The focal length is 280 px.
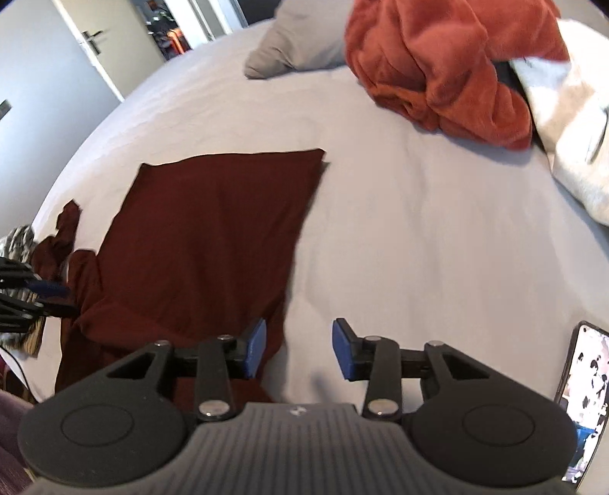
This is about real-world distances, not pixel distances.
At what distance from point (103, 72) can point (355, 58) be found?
2.23 metres

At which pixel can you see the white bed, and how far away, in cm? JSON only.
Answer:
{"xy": [412, 236], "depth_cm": 26.2}

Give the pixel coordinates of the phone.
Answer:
(580, 404)

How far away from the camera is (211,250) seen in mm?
313

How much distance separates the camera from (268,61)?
0.56 metres

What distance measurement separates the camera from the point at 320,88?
0.48 metres

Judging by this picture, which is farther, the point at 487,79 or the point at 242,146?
the point at 242,146

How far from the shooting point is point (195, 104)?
2.057 feet

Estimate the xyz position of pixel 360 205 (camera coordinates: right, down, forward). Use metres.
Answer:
(0.059, -0.045, 0.300)

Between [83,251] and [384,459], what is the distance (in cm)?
52.5

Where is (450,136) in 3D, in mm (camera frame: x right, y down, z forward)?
(190, -146, 320)

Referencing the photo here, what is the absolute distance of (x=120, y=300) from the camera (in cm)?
31.4

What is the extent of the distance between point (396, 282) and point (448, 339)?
0.07m

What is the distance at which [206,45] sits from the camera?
1.20m

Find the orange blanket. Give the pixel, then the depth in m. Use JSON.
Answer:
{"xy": [450, 62], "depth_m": 0.240}

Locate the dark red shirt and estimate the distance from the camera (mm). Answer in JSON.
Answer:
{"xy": [213, 236], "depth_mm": 326}

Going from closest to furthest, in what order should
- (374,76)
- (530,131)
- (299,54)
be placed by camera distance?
1. (530,131)
2. (374,76)
3. (299,54)

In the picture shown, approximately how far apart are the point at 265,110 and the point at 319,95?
0.10 metres

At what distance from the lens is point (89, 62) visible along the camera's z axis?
138.0 cm

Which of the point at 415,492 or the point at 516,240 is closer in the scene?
the point at 415,492

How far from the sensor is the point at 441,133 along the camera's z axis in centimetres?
32.8
